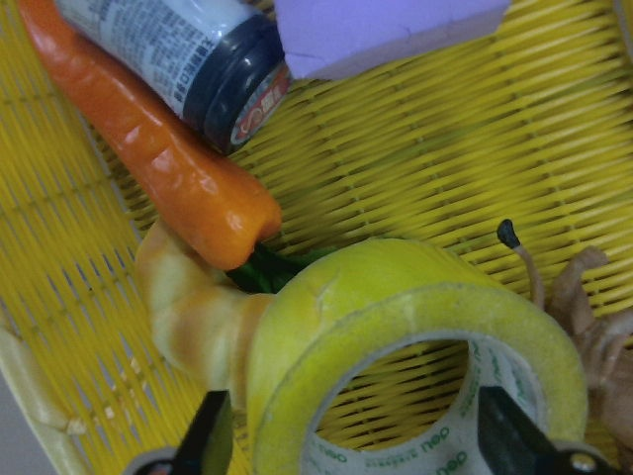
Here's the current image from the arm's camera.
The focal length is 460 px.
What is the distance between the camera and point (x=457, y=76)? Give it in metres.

0.177m or so.

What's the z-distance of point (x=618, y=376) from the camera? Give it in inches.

Estimated at 6.4in.

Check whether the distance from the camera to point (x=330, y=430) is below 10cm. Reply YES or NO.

NO.

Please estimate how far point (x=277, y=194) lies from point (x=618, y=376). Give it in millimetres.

About 148mm apart.

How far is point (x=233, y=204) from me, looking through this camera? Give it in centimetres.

Somewhere near 17.5cm.

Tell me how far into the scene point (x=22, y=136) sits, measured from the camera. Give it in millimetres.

Roughly 197mm.

